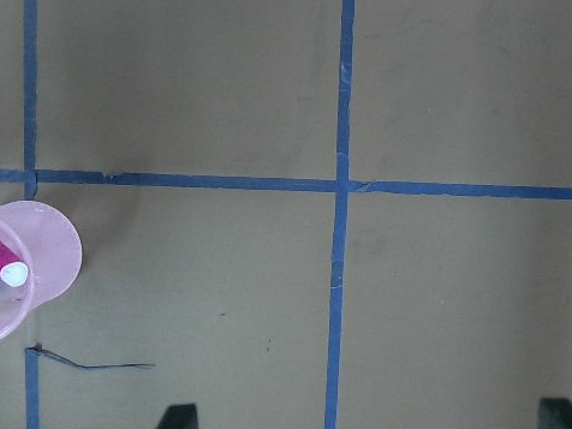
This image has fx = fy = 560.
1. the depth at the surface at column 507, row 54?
approximately 44.5cm
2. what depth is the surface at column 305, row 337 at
approximately 47.2cm
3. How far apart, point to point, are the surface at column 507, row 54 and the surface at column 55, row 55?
approximately 35.8cm
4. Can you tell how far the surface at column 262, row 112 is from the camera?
approximately 45.0cm
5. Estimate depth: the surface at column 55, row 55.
approximately 44.4cm
